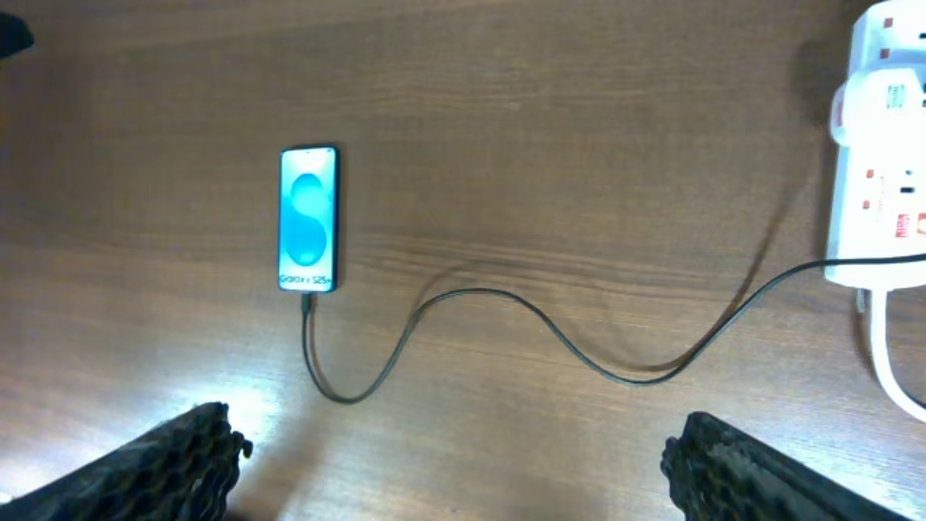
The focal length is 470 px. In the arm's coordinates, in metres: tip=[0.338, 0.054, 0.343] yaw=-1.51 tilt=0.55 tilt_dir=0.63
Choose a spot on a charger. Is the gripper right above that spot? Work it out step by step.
Charger: pixel (878, 100)
Where the gripper would land: (581, 309)
Error right in the image ≈ 0.197 m
Error up in the image ≈ 0.149 m
Image right, in the arm's axes = (cos(yaw), sin(yaw)) = (cos(-1.51), sin(-1.51)) = (0.061, -0.998)
Image up, in the arm's axes = (-sin(yaw), cos(yaw)) = (0.998, 0.061)
Move = error right × image right + error up × image up = 0.197 × (0.061, -0.998) + 0.149 × (0.998, 0.061) = (0.161, -0.188) m
Target = tip + move = (0.338, 0.054) + (0.161, -0.188) = (0.499, -0.134) m
Distance to move = √(0.161² + (-0.188)²) = 0.248 m
Lined up (within 0.02 m)? 0.248 ≥ 0.02, so no
